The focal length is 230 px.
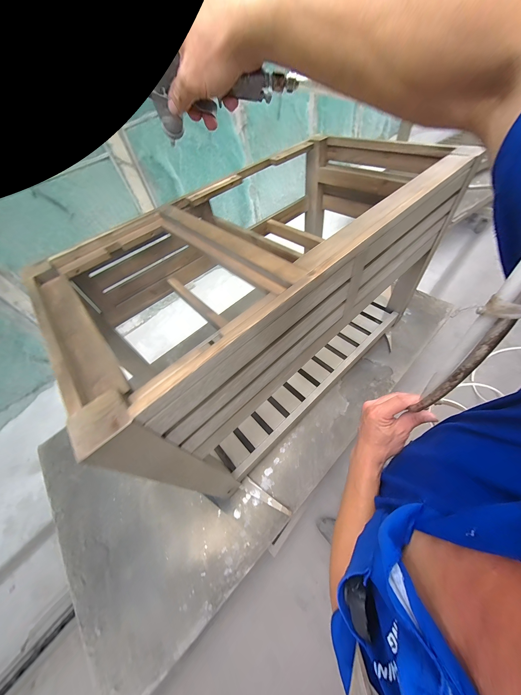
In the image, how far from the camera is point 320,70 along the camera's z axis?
0.21 meters

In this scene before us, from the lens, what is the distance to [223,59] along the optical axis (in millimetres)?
223

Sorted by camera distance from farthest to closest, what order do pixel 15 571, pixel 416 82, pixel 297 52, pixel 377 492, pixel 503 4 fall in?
pixel 15 571, pixel 377 492, pixel 297 52, pixel 416 82, pixel 503 4

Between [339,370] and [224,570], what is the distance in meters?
0.84

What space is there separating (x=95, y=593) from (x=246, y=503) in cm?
56.2

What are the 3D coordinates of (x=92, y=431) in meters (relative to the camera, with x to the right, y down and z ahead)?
(-0.224, 0.111, 0.303)

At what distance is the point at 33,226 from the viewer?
1.35 meters

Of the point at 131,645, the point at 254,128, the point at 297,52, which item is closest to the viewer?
the point at 297,52

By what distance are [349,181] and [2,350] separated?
2250mm

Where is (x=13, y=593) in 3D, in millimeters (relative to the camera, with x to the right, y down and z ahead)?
(-1231, 1226, 1134)

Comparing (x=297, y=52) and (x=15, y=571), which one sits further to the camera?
(x=15, y=571)

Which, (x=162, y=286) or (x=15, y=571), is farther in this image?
(x=15, y=571)

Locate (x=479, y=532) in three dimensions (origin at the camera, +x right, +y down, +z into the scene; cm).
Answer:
(15.6, 13.1, 16.2)

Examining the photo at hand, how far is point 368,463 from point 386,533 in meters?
0.17

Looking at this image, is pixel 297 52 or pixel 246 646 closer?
pixel 297 52

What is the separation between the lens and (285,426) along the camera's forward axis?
2.892 feet

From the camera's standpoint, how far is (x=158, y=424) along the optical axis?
35.1 centimetres

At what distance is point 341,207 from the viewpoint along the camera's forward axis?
3.578 feet

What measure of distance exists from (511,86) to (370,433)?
1.230 feet

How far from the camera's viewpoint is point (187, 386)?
0.35 m

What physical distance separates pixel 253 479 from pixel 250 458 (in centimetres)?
12.2

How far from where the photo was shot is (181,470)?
48.8 centimetres

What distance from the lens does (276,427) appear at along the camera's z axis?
90.0cm
